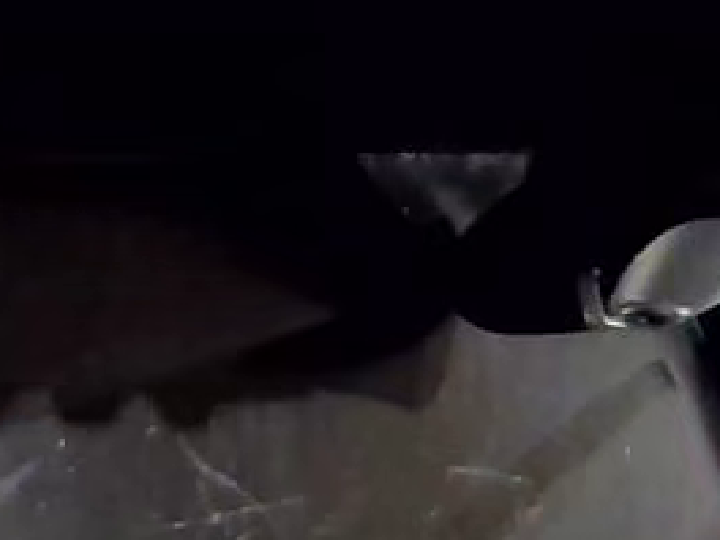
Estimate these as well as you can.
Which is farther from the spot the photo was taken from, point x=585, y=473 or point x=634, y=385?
Point x=634, y=385

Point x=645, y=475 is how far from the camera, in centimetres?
17.1 centimetres

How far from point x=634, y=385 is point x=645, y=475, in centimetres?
1.9 centimetres

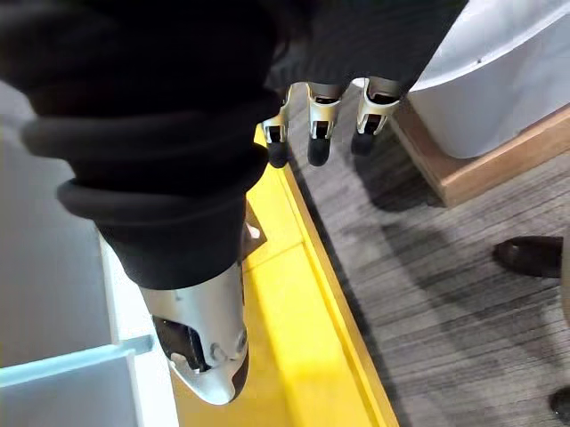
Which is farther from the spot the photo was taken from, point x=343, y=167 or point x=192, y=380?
Point x=343, y=167

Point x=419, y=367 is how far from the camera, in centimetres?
54.4 centimetres

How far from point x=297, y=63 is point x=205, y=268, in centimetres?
5.1 centimetres

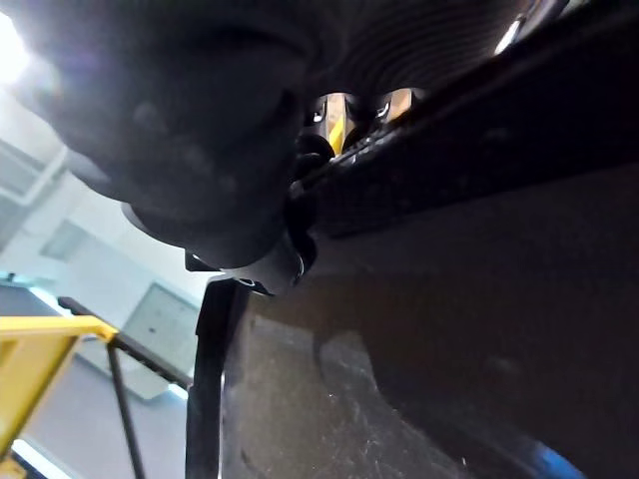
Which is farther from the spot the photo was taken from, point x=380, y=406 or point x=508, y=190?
Point x=380, y=406

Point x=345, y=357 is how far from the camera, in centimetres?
11.5 centimetres

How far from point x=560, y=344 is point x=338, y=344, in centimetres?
7.2 centimetres

